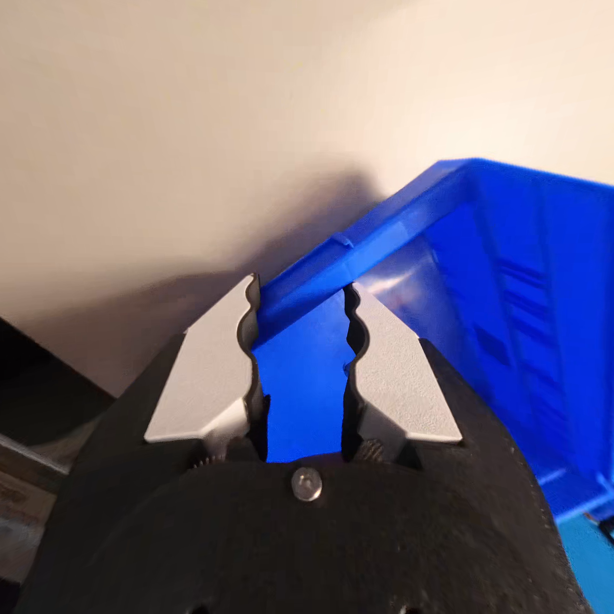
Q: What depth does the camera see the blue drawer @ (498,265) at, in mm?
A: 135 mm
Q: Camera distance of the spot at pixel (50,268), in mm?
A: 146 mm
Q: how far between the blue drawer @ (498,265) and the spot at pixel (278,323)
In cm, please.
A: 11.9 cm
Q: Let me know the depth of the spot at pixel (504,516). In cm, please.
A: 5.0 cm
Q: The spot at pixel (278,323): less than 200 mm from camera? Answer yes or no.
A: yes
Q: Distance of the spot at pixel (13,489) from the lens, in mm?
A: 1146 mm
